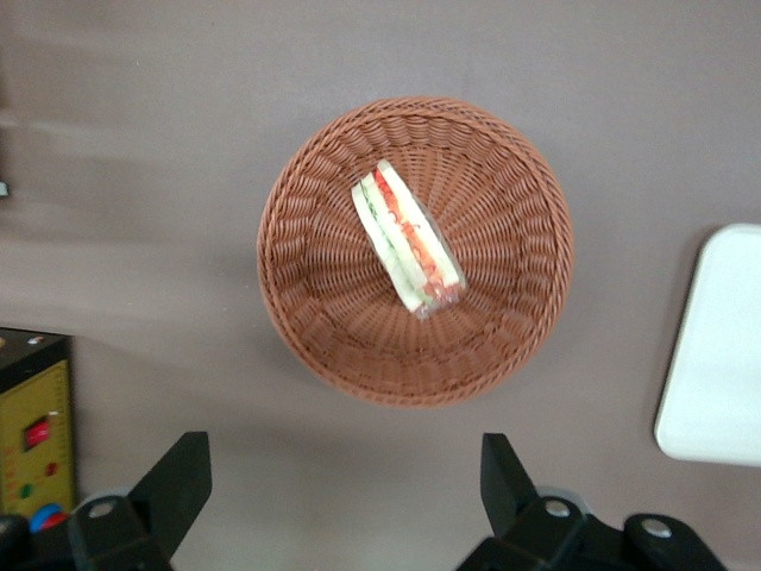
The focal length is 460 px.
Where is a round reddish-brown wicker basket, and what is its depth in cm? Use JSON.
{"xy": [287, 274], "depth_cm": 45.4}
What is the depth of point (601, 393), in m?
0.52
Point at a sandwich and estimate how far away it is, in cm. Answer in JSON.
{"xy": [407, 238], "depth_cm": 38.1}
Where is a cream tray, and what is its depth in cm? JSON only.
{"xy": [714, 345], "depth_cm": 49.7}
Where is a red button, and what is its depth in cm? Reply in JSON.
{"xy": [36, 434], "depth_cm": 46.5}
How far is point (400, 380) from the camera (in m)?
0.48
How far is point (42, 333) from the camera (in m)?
0.50
